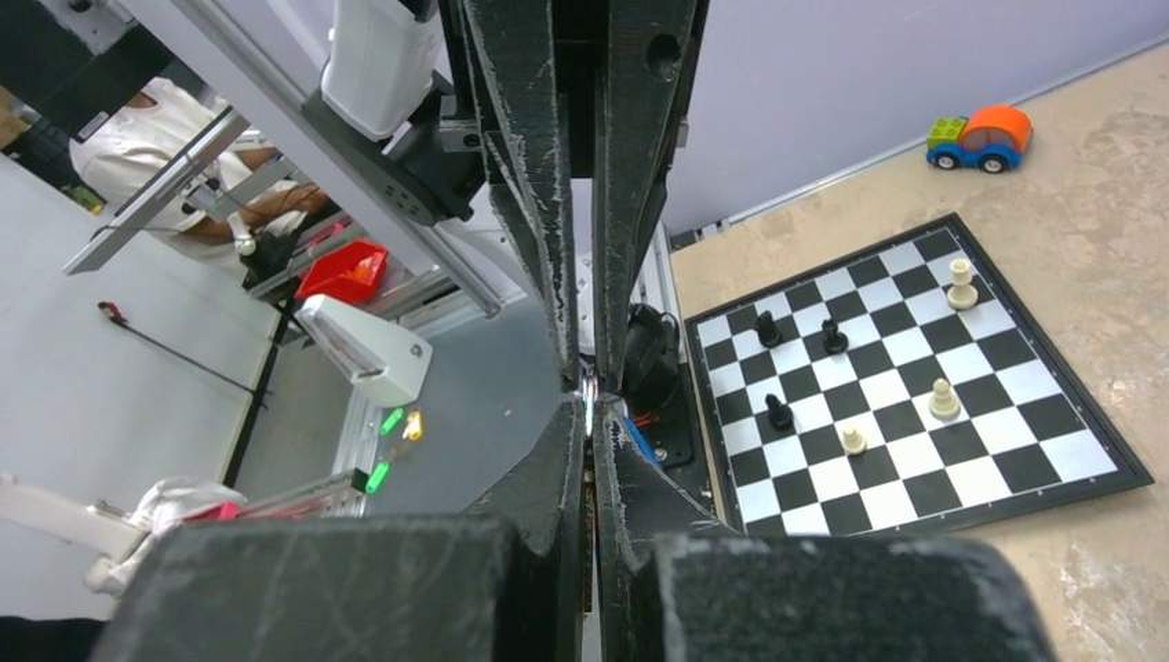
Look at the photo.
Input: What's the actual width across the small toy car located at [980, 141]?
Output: about 6.1 centimetres
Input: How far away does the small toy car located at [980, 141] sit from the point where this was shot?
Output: about 65.3 centimetres
